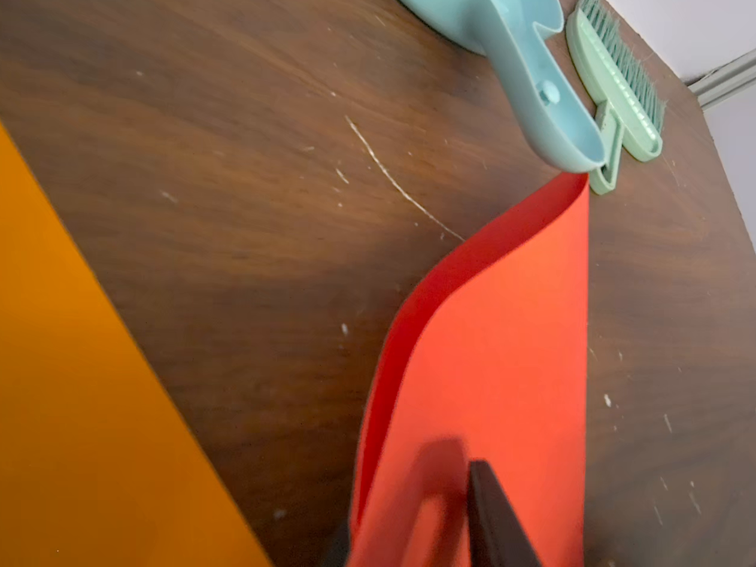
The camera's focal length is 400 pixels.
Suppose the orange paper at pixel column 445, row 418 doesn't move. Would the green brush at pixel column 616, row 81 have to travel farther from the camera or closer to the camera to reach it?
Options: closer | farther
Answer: closer
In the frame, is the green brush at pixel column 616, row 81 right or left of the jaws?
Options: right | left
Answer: right
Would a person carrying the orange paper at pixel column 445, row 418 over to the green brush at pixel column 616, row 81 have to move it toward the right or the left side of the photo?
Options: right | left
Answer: right
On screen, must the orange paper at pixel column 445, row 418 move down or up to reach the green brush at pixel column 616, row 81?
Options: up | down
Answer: up
